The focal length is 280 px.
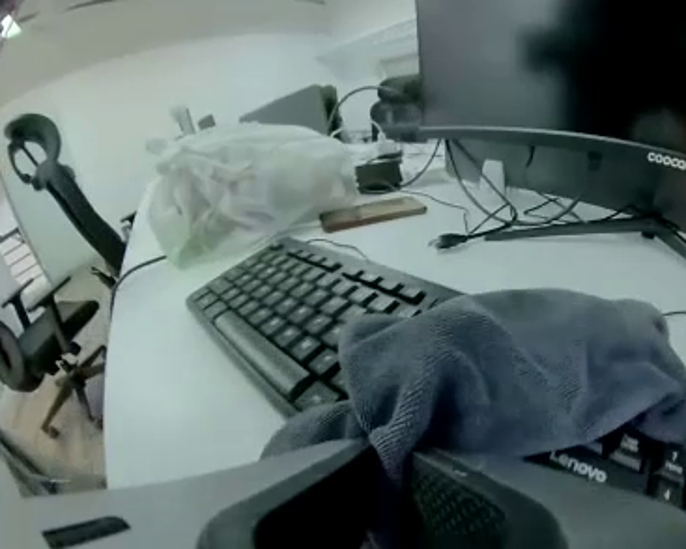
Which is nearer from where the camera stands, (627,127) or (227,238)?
(627,127)

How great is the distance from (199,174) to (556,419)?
0.451 metres

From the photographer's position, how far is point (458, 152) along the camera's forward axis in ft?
1.503

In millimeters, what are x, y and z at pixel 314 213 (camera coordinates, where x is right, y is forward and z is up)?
(-43, 431, 92)

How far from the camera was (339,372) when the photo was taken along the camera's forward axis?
0.147 metres

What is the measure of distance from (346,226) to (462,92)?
0.756 feet

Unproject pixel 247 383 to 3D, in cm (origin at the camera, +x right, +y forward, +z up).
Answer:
(-6.5, 17.9, -7.1)

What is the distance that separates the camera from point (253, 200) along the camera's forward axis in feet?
1.237

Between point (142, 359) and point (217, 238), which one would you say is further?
point (217, 238)

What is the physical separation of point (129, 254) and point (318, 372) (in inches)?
22.03

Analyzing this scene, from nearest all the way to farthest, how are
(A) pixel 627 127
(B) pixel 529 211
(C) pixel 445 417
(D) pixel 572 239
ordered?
(C) pixel 445 417 → (A) pixel 627 127 → (D) pixel 572 239 → (B) pixel 529 211

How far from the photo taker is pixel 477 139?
1.005 ft

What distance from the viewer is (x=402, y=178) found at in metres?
0.530

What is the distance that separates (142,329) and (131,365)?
56mm

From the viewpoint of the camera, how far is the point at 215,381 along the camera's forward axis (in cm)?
18.8

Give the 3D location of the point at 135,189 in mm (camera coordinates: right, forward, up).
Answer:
(-2294, 2809, 946)

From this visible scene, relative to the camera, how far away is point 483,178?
0.432m

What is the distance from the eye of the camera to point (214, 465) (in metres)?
0.133

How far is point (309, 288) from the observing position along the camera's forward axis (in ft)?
0.737

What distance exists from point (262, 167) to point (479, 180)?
1.151 ft

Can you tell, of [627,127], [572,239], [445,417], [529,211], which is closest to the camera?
[445,417]

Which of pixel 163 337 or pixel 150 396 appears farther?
pixel 163 337

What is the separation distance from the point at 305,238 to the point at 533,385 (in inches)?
13.22
